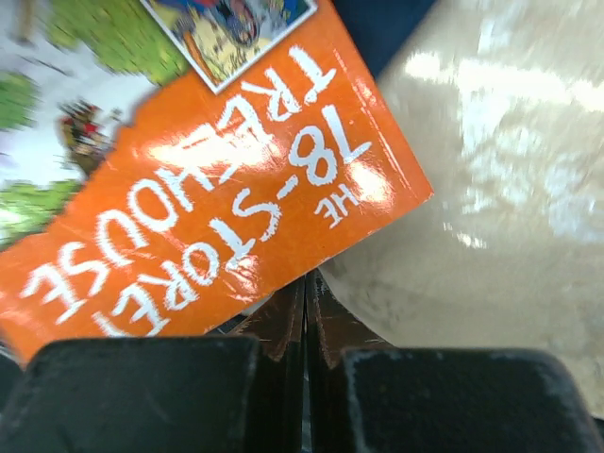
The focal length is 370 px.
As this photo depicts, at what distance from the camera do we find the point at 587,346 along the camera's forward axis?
150 millimetres

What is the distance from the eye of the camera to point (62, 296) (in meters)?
0.12

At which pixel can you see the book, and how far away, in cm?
[190,189], 11.0 cm

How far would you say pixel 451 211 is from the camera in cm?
14.9

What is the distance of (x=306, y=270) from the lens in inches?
4.51

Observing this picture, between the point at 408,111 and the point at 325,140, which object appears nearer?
the point at 325,140

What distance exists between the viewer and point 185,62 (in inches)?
4.08

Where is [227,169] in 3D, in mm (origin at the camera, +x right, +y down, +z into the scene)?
(-24, -18, 109)

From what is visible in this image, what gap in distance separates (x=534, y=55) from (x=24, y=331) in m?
0.20

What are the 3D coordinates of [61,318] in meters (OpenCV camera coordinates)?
(-0.079, 0.027, 0.116)

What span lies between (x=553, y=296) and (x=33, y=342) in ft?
0.62

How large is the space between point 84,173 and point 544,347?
0.602 feet

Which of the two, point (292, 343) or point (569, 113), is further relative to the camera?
point (569, 113)

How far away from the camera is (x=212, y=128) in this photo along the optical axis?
10.7 centimetres

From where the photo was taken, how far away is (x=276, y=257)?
4.47 inches

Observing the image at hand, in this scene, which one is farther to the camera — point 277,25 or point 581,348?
point 581,348

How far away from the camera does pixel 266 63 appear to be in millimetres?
104

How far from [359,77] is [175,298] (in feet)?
0.28
